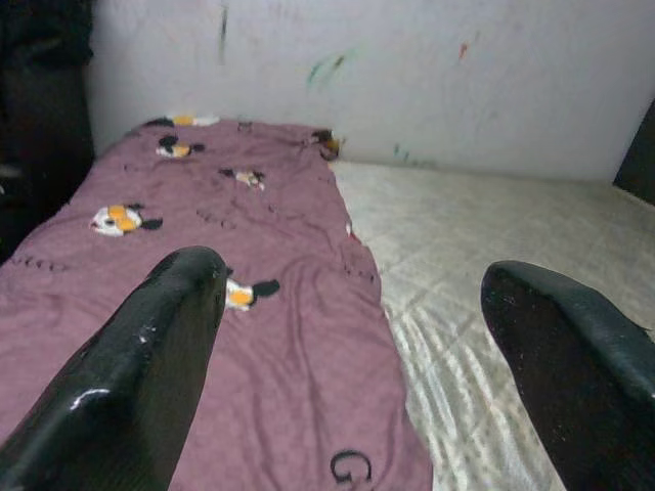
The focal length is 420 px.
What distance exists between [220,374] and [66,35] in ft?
2.809

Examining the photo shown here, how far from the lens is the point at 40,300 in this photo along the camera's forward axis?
24.05 inches

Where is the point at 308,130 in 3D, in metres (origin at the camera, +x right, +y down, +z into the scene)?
(-0.068, -0.357, 1.318)

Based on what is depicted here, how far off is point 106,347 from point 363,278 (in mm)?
703

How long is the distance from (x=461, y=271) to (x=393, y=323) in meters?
0.251

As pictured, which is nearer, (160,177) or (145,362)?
(145,362)

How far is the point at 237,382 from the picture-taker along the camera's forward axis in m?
0.514

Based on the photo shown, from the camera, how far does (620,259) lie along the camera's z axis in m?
1.016

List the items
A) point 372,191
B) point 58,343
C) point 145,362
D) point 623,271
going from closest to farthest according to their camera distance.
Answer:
point 145,362
point 58,343
point 623,271
point 372,191

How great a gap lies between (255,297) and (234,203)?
1.103 ft

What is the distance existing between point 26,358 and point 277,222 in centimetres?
49.2

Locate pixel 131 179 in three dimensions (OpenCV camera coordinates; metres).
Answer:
(-0.456, -0.147, 0.958)

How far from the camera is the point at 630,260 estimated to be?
1019 mm

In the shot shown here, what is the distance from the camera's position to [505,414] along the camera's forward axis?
0.548 meters

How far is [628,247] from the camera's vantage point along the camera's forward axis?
42.86 inches

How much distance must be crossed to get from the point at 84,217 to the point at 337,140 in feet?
2.622

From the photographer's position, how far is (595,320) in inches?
2.66

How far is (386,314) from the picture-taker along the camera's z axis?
27.67 inches

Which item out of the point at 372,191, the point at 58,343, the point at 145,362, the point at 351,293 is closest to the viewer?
the point at 145,362

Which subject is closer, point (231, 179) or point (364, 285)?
point (364, 285)

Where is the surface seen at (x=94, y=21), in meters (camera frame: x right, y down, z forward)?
(-0.639, -0.602, 1.136)

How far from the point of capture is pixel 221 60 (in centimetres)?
122.0

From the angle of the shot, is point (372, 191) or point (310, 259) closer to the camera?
point (310, 259)
